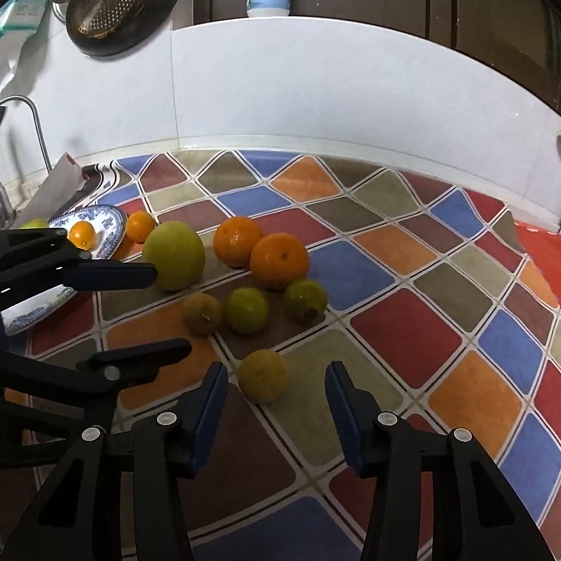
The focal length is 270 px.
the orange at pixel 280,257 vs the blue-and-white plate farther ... blue-and-white plate
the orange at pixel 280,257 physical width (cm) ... 4.2
